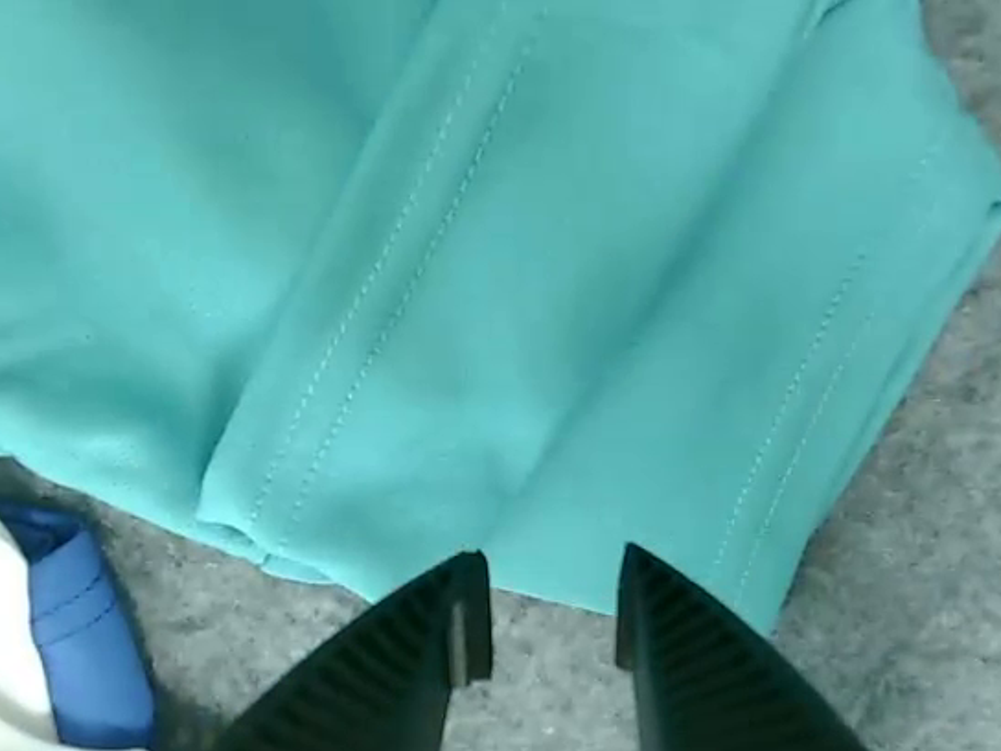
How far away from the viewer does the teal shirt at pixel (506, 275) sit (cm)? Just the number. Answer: 15.5
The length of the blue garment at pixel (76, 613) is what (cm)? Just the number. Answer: 5.7
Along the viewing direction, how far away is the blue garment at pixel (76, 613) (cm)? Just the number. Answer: 17.1
